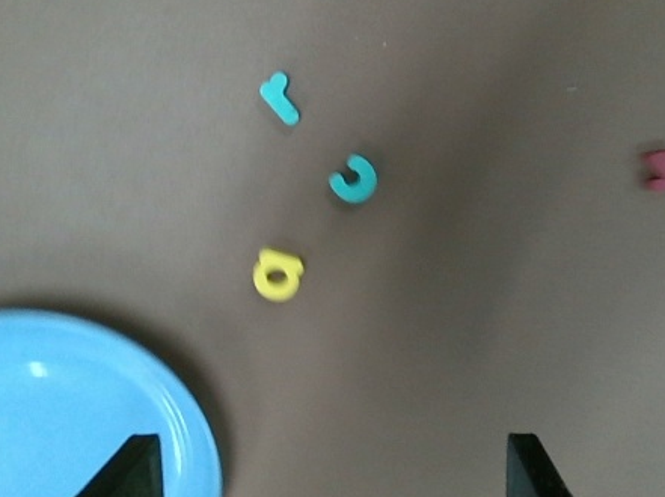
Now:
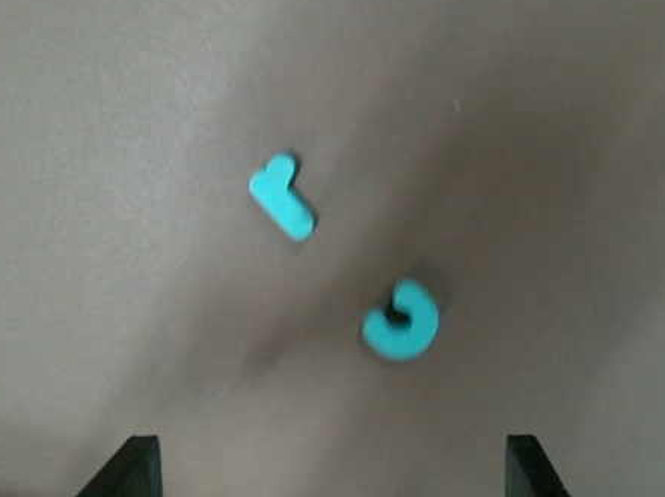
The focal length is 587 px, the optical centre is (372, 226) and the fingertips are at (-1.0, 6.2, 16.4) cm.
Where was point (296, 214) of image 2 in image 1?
[287, 110]
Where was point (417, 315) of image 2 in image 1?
[363, 176]
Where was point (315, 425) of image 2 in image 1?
[302, 240]
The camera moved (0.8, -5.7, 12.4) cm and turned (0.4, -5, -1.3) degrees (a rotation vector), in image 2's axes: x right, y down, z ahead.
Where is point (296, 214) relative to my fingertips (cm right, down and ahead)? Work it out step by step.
Same point in image 1: (287, 110)
Lens distortion: small
Without the rotation = (287, 110) rotated by (-0.4, 5, 1.3) degrees = (341, 114)
Shift in y = 114 − 214 = -100 px
Pixels from centre = 114 − 226 = -112 px
Depth = (focal length × move down − pixels from centre × move ahead) ÷ shift = (587 × (-5.7) − (-112) × 12.4) ÷ (-100) = (-3345.9 − (-1388.8)) ÷ (-100) = -1957.1 ÷ (-100) = 19.6 cm
Right of the camera = (x − centre x) × depth ÷ focal length = (296 − 372) × 19.6 ÷ 587 = -2.5 cm
Down from the camera = (y − centre y) × depth ÷ focal length = (214 − 226) × 19.6 ÷ 587 = -0.4 cm
From the fingertips = (right, down, depth) − fingertips = (-2.5, -0.4, 19.6) − (-1.0, 6.2, 16.4) = (-1.5, -6.6, 3.2) cm
If I closed now, would that point be between the fingertips? no
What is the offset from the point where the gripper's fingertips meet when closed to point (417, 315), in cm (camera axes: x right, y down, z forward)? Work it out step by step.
Same point in image 1: (363, 176)
Lens distortion: small
Without the rotation = (363, 176) rotated by (-0.4, 5, 1.3) degrees = (415, 180)
Shift in y = 180 − 315 = -135 px
Pixels from centre = 180 − 226 = -46 px
Depth = (focal length × move down − pixels from centre × move ahead) ÷ shift = (587 × (-5.7) − (-46) × 12.4) ÷ (-135) = (-3345.9 − (-570.4)) ÷ (-135) = -2775.5 ÷ (-135) = 20.6 cm
Right of the camera = (x − centre x) × depth ÷ focal length = (417 − 372) × 20.6 ÷ 587 = 1.6 cm
Down from the camera = (y − centre y) × depth ÷ focal length = (315 − 226) × 20.6 ÷ 587 = 3.1 cm
From the fingertips = (right, down, depth) − fingertips = (1.6, 3.1, 20.6) − (-1.0, 6.2, 16.4) = (2.6, -3.1, 4.2) cm
If I closed now, would that point be between the fingertips? no
